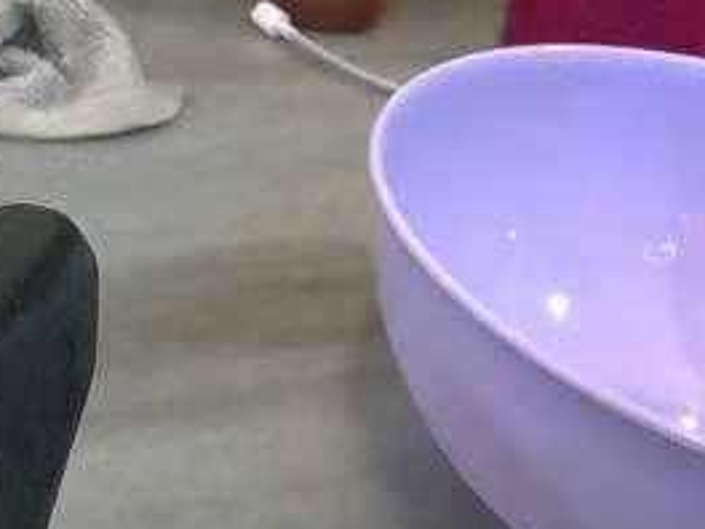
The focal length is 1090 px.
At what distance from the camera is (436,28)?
0.42 m

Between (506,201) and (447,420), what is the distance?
8.4 centimetres

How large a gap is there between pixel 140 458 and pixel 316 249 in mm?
85

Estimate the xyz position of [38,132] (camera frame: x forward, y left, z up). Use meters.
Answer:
(0.291, 0.085, 0.036)

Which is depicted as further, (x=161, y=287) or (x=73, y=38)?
(x=73, y=38)

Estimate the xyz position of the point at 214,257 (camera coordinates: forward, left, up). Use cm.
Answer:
(25.6, 3.3, 0.2)

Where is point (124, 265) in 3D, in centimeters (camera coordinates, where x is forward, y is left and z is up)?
(24.7, 5.2, 0.0)

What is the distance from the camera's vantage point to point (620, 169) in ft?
0.81

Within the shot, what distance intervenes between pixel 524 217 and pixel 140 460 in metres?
0.10

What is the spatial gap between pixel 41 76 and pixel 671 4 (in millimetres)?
209

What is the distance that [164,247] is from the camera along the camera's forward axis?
0.26 meters

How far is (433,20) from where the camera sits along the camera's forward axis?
42.6 centimetres

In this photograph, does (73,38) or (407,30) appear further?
(407,30)

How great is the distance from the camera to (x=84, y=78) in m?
0.30

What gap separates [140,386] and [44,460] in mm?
126

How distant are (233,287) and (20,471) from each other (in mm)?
166

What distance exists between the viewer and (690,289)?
0.24m

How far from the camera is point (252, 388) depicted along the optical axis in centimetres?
21.8

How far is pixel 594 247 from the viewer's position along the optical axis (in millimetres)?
245

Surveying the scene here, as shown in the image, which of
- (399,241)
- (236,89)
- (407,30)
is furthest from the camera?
(407,30)

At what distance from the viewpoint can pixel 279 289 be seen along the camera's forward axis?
24.8 cm

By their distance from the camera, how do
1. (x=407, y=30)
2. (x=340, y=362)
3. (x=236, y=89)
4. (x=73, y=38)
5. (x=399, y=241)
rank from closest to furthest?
(x=399, y=241) < (x=340, y=362) < (x=73, y=38) < (x=236, y=89) < (x=407, y=30)
